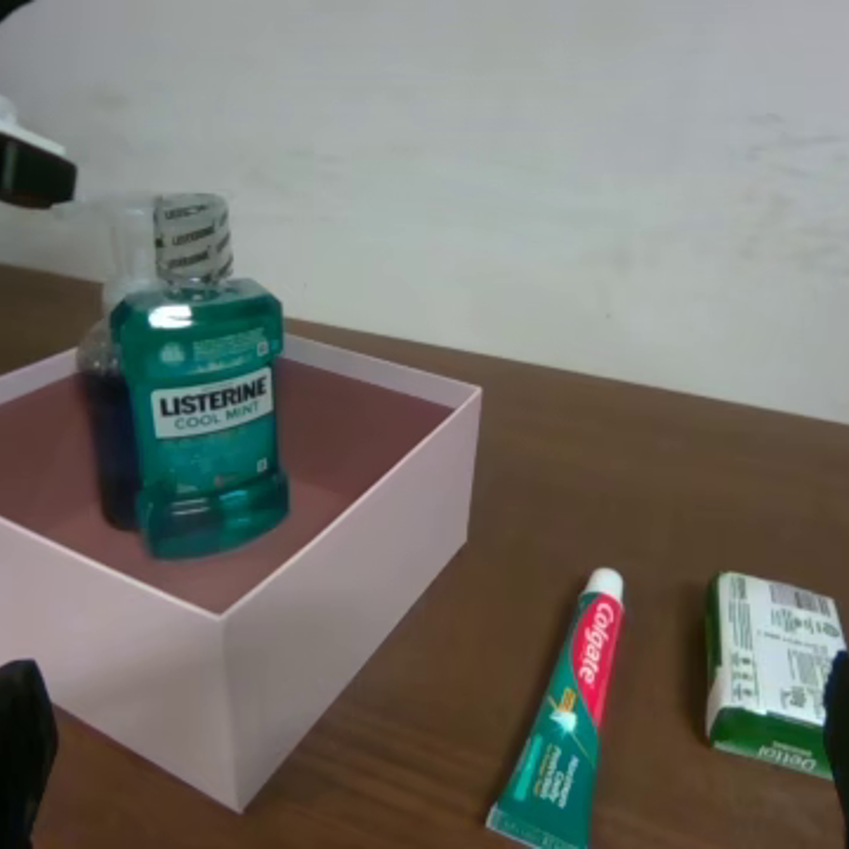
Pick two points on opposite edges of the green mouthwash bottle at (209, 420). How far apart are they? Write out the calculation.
Physical span ≈ 16.9 cm
Edge pixels: (180, 196), (227, 549)
Apparent span = sqrt((227 - 180)^2 + (549 - 196)^2) = 356 px
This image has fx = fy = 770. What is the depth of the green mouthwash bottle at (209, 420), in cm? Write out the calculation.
Distance from the camera = focal length * physical span / apparent span = 770 * 16.9 / 356 = 36.6 cm
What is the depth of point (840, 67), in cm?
48.2
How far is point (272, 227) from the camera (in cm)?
66.8
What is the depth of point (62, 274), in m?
0.765
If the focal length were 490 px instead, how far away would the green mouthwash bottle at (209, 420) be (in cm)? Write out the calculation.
Distance from the camera = focal length * physical span / apparent span = 490 * 16.9 / 356 = 23.3 cm
